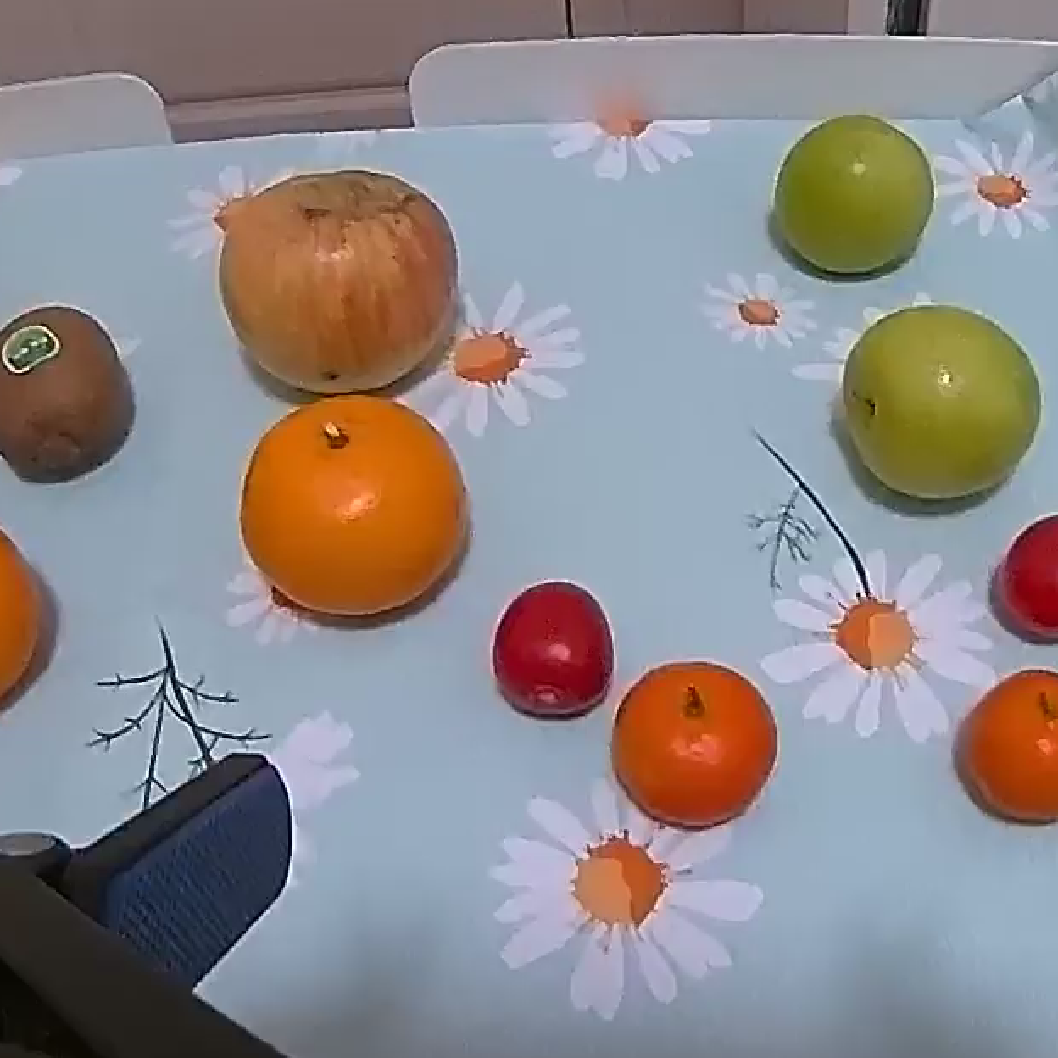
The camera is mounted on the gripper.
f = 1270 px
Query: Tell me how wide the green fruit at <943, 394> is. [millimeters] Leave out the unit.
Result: 56
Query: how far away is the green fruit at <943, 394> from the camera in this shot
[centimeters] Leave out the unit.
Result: 34.0
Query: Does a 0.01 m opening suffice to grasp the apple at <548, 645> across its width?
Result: No
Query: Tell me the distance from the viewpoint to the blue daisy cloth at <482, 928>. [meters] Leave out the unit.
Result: 0.288
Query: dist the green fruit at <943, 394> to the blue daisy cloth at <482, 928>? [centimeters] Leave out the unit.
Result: 18.5
